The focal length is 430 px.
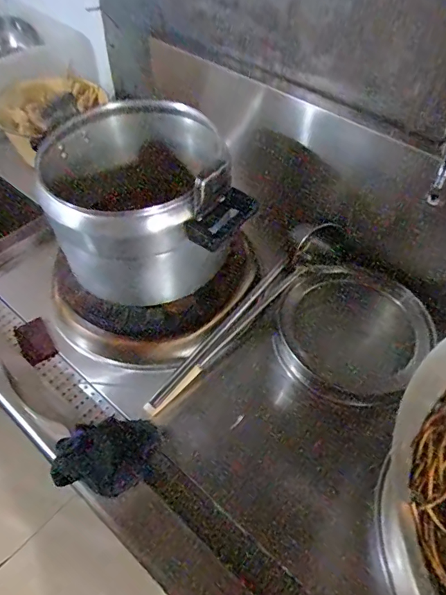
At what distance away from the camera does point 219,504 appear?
0.711 metres

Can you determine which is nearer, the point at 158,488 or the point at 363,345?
the point at 158,488

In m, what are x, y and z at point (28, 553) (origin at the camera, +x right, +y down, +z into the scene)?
(-0.579, 0.763, 1.286)

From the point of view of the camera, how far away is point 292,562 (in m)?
0.677

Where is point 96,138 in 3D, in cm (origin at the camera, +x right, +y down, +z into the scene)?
(-24.2, -30.5, 82.7)

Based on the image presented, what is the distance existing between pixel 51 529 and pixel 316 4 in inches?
59.74

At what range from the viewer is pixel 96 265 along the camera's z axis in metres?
0.770

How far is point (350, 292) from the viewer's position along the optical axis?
920 millimetres

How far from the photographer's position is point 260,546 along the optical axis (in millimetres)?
691

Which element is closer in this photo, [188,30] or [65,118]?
[65,118]

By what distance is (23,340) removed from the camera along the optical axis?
86.1 centimetres

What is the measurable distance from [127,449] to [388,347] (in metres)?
0.538

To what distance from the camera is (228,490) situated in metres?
0.736

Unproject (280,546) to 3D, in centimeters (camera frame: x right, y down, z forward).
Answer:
(9.1, 39.9, 69.1)

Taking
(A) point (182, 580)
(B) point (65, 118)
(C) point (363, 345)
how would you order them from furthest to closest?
(C) point (363, 345)
(B) point (65, 118)
(A) point (182, 580)

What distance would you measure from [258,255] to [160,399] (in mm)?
354

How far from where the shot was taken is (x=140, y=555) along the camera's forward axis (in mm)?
670

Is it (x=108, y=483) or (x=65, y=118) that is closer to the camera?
(x=108, y=483)

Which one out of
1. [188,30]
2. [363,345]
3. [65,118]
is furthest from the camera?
[188,30]

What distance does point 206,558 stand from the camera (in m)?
0.681

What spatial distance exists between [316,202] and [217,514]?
62.1 centimetres

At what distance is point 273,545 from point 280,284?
47.6cm

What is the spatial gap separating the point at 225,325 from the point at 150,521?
0.361m
